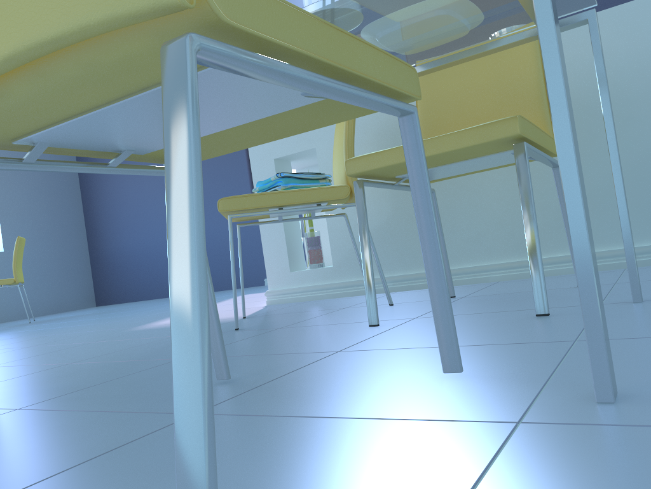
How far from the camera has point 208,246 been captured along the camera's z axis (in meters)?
5.60

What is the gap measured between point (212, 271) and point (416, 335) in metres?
4.72

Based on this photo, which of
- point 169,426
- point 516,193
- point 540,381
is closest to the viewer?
point 540,381

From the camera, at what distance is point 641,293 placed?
1060 millimetres

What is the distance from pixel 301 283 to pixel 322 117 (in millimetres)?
1726

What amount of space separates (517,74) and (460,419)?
3.76 feet

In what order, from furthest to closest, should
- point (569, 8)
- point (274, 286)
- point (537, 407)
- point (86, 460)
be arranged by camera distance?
point (274, 286) → point (569, 8) → point (86, 460) → point (537, 407)

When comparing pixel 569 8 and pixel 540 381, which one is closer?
pixel 540 381

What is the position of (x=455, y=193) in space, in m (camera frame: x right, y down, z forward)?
(0.47, -0.18, 2.02)

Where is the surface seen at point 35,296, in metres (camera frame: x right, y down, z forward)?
(-3.06, 0.55, 5.95)

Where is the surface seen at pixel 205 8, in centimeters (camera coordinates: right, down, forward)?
(-8, -15, 37)

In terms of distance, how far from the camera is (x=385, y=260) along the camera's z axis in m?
2.18

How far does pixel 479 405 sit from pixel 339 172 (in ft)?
4.59

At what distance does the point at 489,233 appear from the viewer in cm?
197

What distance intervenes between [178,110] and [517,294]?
130 centimetres

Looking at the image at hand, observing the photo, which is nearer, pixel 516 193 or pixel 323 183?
pixel 323 183

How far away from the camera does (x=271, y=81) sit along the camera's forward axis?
443 millimetres

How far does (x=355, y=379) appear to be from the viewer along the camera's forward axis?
0.75m

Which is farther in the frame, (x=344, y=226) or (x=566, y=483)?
(x=344, y=226)

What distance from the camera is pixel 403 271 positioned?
2141 mm

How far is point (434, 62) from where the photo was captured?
122 cm

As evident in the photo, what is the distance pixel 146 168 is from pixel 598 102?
5.01ft

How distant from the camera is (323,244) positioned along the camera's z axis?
2736mm
